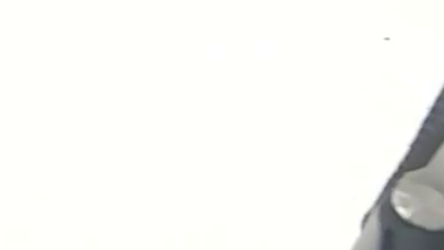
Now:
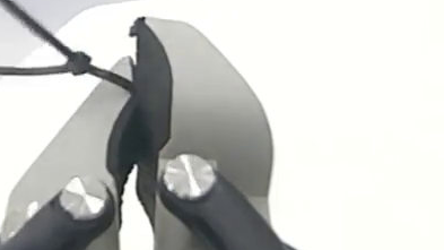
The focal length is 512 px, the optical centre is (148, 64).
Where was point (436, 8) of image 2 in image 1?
out of view
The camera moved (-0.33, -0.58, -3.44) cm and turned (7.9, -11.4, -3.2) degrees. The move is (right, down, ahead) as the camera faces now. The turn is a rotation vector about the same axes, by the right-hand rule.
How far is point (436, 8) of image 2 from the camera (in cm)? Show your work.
Same point in image 1: out of view, so can't triangulate
Depth by eye ≈ 39.8 cm
